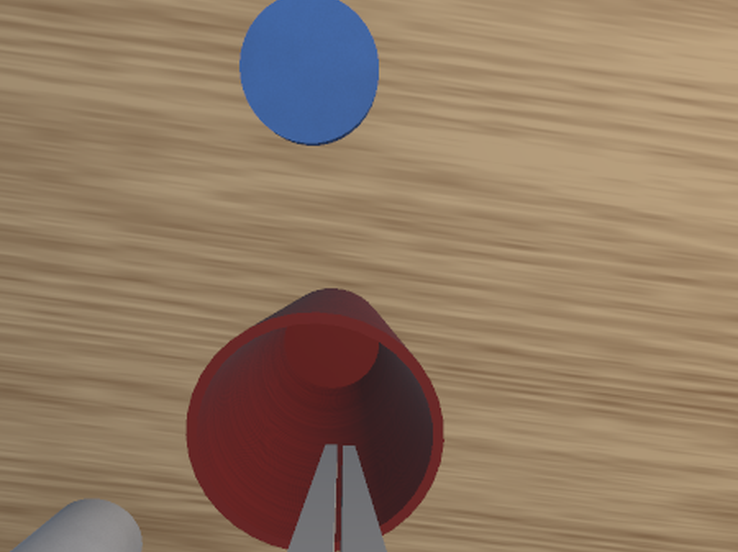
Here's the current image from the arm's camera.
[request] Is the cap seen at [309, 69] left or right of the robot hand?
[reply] left
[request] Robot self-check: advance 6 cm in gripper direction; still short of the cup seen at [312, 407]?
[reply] yes
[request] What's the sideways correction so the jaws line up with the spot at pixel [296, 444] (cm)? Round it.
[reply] 2 cm to the left
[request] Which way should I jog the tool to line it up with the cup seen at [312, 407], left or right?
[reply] left
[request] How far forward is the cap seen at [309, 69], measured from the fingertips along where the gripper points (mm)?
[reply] 143 mm
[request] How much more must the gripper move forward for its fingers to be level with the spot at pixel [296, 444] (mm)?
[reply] 93 mm
